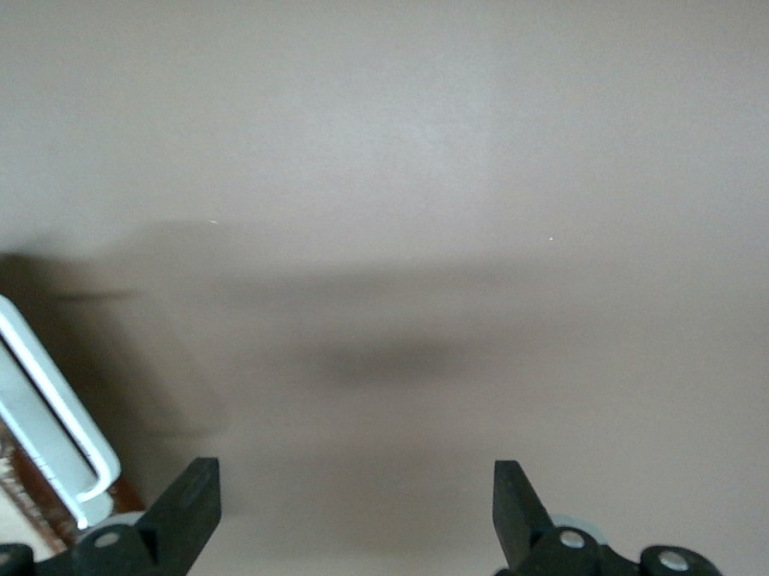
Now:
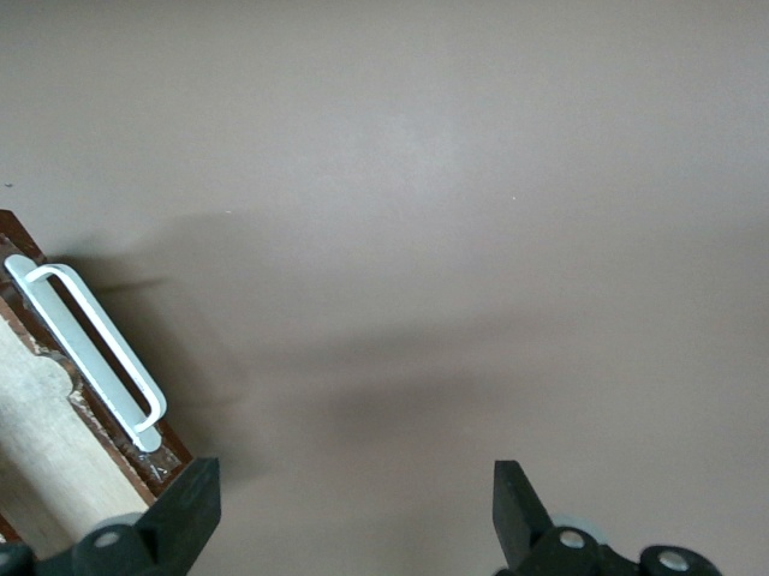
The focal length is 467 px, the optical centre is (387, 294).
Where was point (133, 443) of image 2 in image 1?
[74, 518]
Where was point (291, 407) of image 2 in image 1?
[272, 445]
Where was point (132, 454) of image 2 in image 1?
[71, 533]
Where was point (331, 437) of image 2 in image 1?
[314, 480]
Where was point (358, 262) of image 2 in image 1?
[362, 293]
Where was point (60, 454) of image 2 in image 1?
out of view
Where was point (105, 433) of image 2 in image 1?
[36, 512]
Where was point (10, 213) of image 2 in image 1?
out of view
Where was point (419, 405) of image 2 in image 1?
[417, 455]
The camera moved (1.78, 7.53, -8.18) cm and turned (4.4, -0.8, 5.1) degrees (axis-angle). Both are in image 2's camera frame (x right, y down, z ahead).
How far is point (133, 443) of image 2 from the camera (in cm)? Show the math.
In image 1: (74, 518)
Lens distortion: small
Without the rotation = (74, 518) rotated by (-4.4, 0.8, -5.1) degrees = (93, 590)
Shift in y = 590 - 443 = 147 px
Pixels from centre = 590 - 294 = 296 px
Depth = (focal length × move down - pixels from centre × move ahead) / shift = (467 × 7.53 - 296 × (-8.18)) / 147 = (3516.51 - (-2421.28)) / 147 = 5937.79 / 147 = 40.4 cm
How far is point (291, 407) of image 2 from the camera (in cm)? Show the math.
In image 1: (272, 445)
Lens distortion: small
Without the rotation = (272, 445) rotated by (-4.4, 0.8, -5.1) degrees = (291, 495)
Shift in y = 495 - 407 = 88 px
Pixels from centre = 495 - 294 = 201 px
Depth = (focal length × move down - pixels from centre × move ahead) / shift = (467 × 7.53 - 201 × (-8.18)) / 88 = (3516.51 - (-1644.18)) / 88 = 5160.69 / 88 = 58.6 cm
